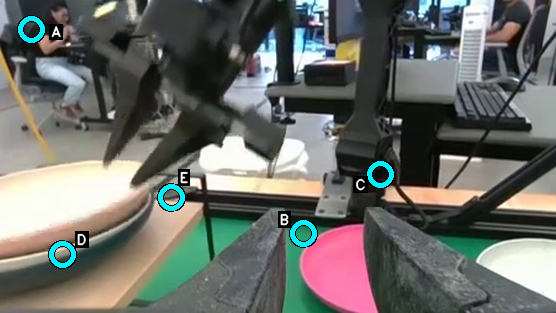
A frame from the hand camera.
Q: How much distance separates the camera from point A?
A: ~375.8 cm
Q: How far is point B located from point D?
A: ~40.7 cm
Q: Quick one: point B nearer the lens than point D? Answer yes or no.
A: no
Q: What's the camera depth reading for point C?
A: ~63.3 cm
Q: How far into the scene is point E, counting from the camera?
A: ~72.3 cm
